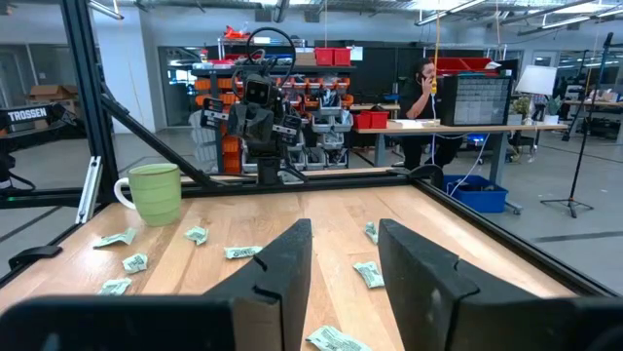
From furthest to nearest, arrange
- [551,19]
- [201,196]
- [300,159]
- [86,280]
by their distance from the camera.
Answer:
[551,19] > [300,159] > [201,196] > [86,280]

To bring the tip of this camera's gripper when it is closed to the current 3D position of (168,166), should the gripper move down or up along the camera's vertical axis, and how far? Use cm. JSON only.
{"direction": "up", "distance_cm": 3.8}

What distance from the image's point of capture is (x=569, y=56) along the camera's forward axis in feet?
16.46

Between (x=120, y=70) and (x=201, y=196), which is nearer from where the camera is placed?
(x=201, y=196)

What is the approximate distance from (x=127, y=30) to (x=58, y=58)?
3.483 ft

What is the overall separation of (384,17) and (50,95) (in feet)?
16.81

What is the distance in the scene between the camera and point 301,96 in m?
2.21

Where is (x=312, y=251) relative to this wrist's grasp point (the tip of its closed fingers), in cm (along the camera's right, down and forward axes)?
(-1.1, 9.8, 38.3)

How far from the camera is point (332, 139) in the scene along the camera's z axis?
2.30 metres

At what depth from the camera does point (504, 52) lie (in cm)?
501.9

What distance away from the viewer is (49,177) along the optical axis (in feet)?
10.00

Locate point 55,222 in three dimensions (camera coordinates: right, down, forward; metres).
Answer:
(-0.499, 0.090, 0.606)

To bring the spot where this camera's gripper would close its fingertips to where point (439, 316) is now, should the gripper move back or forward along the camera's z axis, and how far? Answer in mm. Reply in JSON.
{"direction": "back", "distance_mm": 44}

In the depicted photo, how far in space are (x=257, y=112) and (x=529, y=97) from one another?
2.69m

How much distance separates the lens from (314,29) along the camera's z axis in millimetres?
5050

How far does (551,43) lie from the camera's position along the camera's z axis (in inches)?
195.99

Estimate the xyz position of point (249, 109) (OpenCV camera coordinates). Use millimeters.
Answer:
(-116, -123, 579)

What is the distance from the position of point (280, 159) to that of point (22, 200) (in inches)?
22.01

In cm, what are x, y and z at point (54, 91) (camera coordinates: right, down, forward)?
(-370.1, -121.9, 445.4)

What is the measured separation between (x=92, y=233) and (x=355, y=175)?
59.4 centimetres

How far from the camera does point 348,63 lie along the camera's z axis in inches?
88.72

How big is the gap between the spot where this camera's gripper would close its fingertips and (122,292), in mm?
396

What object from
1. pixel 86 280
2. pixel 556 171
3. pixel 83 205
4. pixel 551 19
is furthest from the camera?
pixel 551 19

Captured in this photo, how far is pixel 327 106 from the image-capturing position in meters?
2.26

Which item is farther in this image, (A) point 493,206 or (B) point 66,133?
(A) point 493,206

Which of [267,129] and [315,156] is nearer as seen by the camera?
[267,129]

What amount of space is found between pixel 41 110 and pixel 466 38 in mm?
5709
